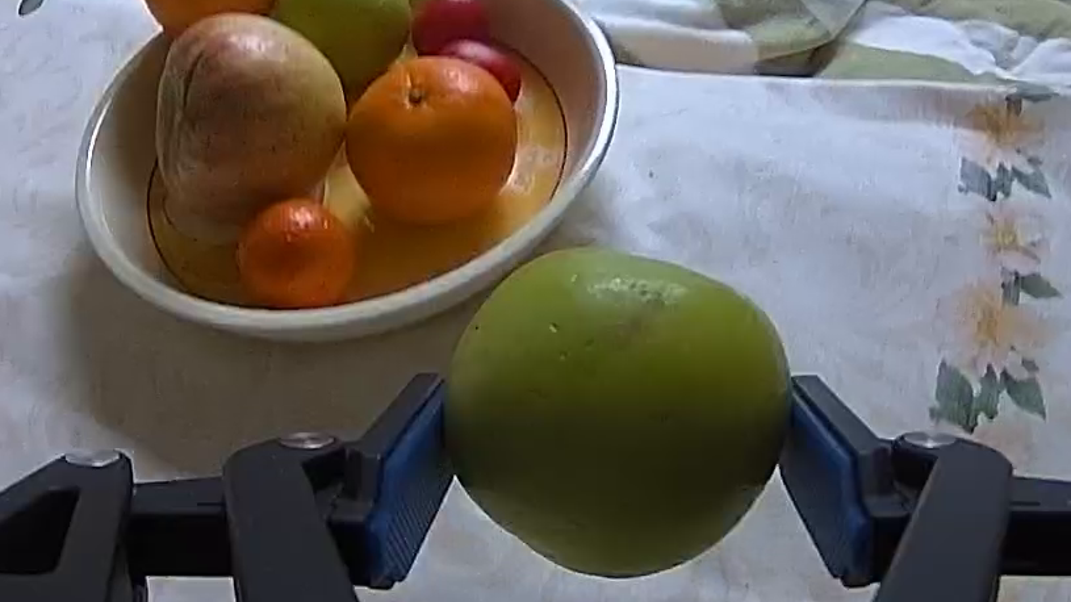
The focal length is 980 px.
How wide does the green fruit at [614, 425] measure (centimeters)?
Roughly 4.3 centimeters

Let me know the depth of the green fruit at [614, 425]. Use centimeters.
Roughly 11.3 centimeters

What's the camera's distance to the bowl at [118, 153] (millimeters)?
Roughly 335 millimeters

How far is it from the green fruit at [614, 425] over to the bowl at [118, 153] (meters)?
Roughly 0.290 meters

